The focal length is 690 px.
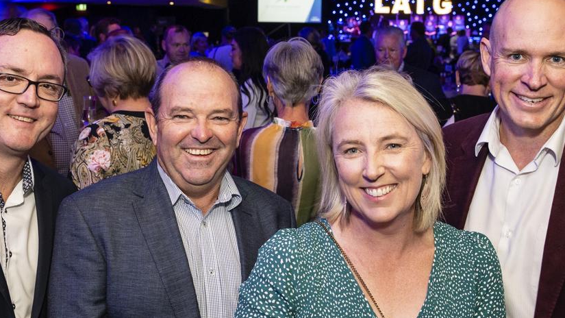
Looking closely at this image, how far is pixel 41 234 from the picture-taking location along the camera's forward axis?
1.79 metres

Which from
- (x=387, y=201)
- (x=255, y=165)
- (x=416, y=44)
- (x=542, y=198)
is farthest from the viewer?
(x=416, y=44)

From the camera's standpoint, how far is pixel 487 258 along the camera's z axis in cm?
164

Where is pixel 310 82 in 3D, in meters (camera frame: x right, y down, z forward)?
(0.13, -0.35, 3.11)

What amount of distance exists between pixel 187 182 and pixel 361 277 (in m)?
0.55

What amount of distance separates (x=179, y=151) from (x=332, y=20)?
70.7ft

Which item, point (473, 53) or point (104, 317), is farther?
point (473, 53)

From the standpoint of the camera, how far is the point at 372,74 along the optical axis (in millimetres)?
1641

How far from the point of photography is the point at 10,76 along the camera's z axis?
1.75m

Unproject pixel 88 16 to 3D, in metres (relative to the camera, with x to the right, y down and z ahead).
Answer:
(-6.69, -4.93, 23.31)

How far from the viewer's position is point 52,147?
3.59 metres

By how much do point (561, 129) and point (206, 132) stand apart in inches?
37.6

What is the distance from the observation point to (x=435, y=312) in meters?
1.54

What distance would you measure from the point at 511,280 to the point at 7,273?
4.31ft

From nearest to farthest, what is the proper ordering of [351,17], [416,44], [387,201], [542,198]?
[387,201]
[542,198]
[416,44]
[351,17]

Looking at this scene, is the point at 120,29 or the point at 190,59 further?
the point at 120,29

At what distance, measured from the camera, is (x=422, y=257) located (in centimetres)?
163

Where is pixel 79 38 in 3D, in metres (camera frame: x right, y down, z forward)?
(-2.28, -1.36, 7.60)

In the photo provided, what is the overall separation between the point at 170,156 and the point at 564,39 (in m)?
1.08

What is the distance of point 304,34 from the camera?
29.2 feet

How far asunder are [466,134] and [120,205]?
1.03 metres

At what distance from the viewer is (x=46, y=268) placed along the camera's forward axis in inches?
69.9

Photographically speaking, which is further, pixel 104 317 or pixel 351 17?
pixel 351 17
